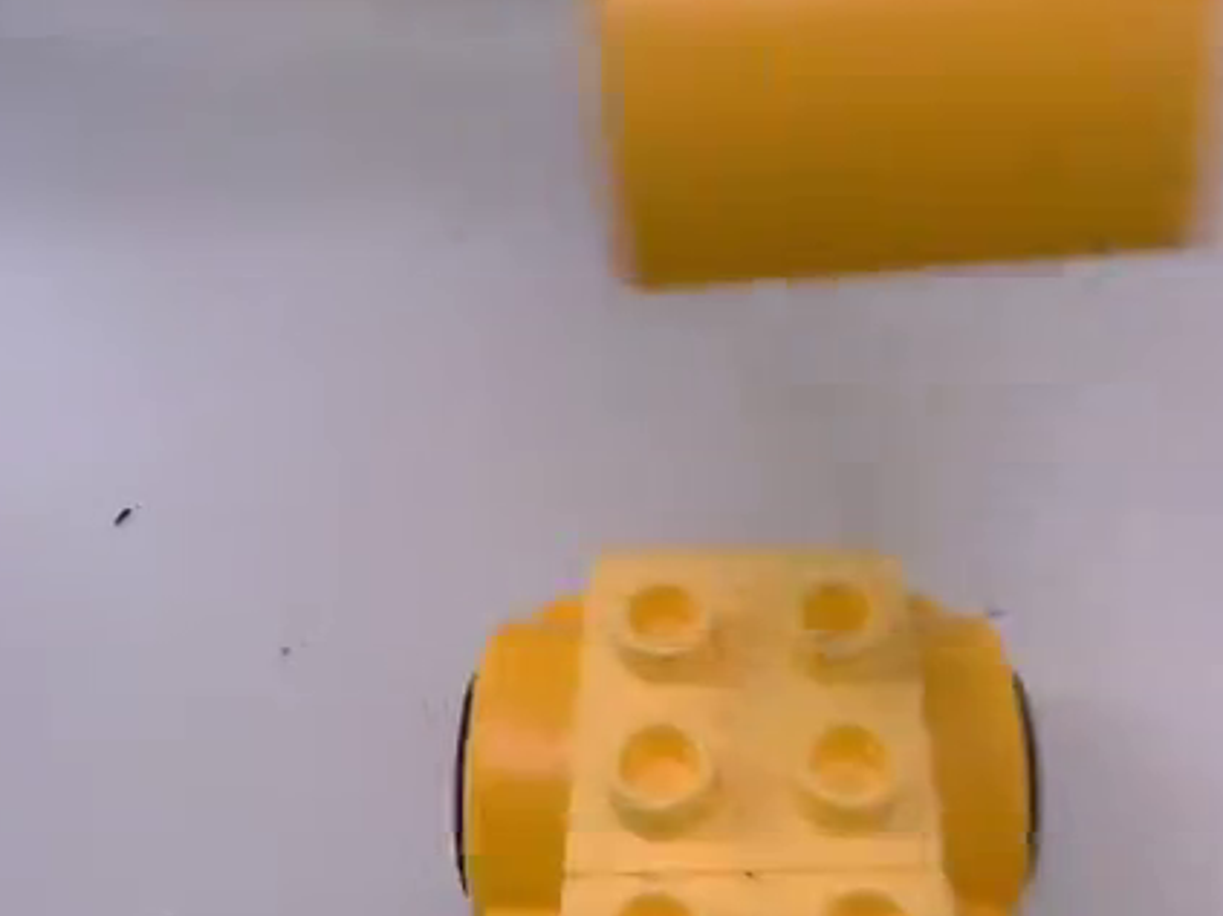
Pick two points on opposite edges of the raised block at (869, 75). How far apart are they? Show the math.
True span: about 3.3 cm
Edge pixels: (602, 75), (1221, 75)
Span in the image = 1221 - 602 = 619 px
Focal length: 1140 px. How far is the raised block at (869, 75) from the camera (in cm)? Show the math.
Depth = focal length * true span / span in the image = 1140 * 3.3 / 619 = 6.1 cm
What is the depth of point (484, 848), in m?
0.109
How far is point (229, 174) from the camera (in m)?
0.248
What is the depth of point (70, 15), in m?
0.305
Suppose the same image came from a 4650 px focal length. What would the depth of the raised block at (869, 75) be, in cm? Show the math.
Depth = focal length * true span / span in the image = 4650 * 3.3 / 619 = 24.8 cm
